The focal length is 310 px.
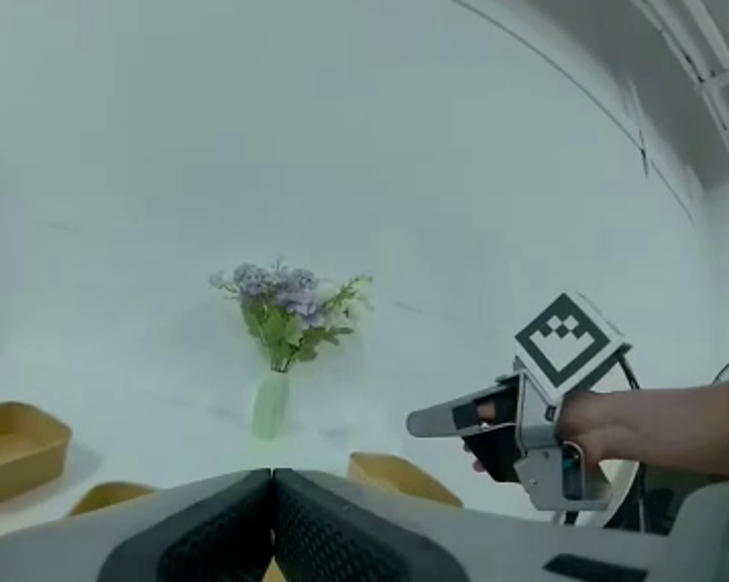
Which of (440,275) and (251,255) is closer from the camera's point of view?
(251,255)

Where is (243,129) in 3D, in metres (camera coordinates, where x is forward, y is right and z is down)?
(0.606, -0.245, -0.364)

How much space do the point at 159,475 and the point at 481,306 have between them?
2.575 ft

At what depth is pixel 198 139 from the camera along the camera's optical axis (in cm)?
56.6

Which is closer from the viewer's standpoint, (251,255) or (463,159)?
(251,255)

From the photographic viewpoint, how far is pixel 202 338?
543 mm

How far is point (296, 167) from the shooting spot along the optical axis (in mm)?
645

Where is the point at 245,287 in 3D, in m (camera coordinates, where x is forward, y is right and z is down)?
(0.449, -0.181, -0.007)

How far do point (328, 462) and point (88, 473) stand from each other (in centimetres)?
37.9

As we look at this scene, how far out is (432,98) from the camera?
816 mm

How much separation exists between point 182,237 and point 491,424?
0.59 m

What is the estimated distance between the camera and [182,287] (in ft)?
1.75

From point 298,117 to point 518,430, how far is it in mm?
714

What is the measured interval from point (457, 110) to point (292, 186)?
1.797ft

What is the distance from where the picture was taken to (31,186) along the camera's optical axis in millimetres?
407

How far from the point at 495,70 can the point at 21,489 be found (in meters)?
1.44

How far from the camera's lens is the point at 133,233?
0.50 meters

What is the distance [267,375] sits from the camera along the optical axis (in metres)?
0.52

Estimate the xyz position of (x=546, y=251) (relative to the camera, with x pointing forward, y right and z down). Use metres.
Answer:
(0.937, 0.557, -0.125)

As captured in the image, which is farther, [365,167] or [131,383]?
[365,167]

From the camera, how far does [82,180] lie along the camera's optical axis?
0.46 m
